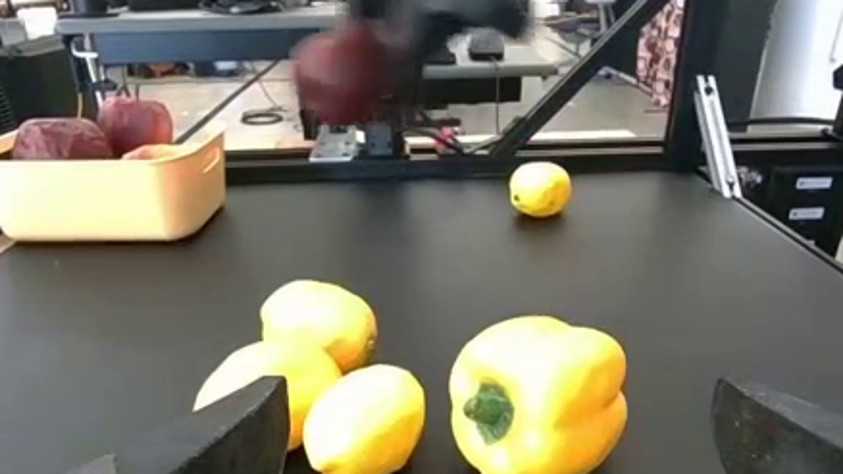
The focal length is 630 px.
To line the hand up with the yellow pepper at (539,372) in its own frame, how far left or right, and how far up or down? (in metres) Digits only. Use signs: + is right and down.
0.030, 0.073
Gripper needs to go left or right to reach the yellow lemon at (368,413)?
left
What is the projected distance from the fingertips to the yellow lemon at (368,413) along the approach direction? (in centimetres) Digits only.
15.5
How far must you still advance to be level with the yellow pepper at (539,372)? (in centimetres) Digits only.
15.4
